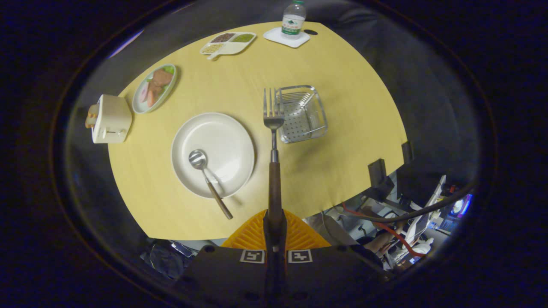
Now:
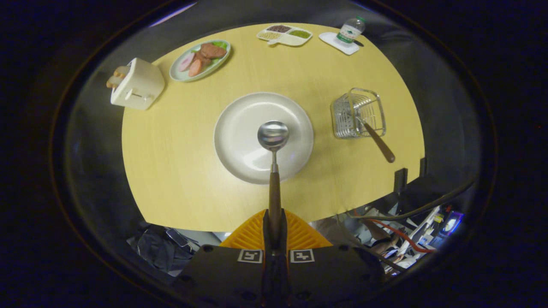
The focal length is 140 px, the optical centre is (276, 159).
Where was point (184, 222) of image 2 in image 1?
[175, 234]
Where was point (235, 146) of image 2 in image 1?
[193, 166]
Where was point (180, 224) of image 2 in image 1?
[173, 235]
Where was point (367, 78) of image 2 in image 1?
[321, 68]
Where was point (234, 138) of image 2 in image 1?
[190, 159]
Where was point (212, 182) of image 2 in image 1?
[184, 199]
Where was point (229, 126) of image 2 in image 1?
[184, 149]
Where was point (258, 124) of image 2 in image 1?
[207, 143]
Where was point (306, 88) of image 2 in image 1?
[247, 97]
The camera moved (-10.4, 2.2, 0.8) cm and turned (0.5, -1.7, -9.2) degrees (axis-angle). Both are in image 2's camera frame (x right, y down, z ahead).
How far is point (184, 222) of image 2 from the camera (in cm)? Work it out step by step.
Same point in image 1: (175, 234)
Lens distortion: too large to triangulate
Depth ≈ 31.4 cm
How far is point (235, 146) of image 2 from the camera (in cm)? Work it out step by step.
Same point in image 1: (193, 166)
Lens distortion: too large to triangulate
Depth ≈ 29.2 cm
